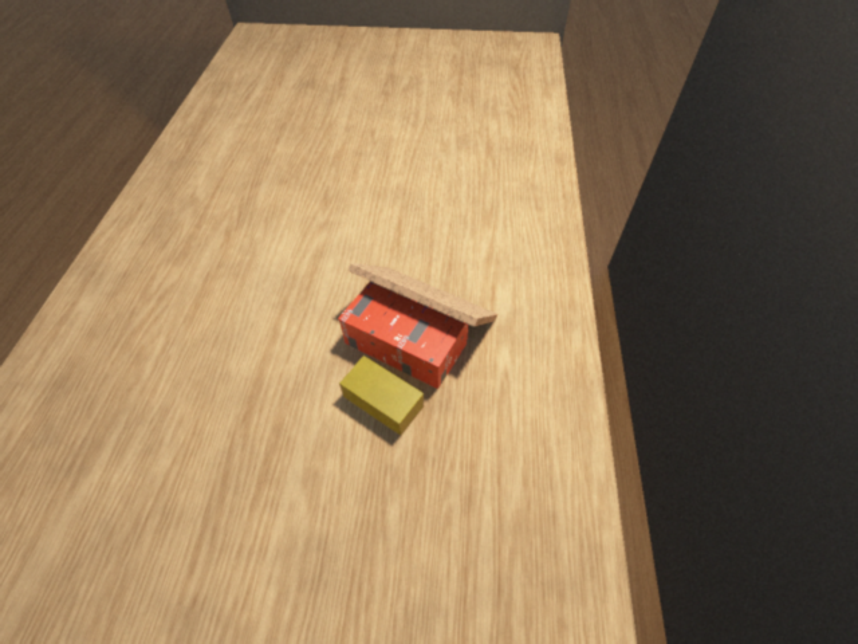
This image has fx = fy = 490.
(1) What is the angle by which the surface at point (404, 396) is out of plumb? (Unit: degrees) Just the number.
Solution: 90
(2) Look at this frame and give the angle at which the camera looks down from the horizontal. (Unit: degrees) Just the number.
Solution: 54
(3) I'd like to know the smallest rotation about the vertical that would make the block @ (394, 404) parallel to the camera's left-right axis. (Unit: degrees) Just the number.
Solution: 35
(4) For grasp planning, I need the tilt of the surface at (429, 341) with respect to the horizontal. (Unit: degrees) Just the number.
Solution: 0
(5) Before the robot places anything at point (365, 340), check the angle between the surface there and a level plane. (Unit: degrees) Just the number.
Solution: 89
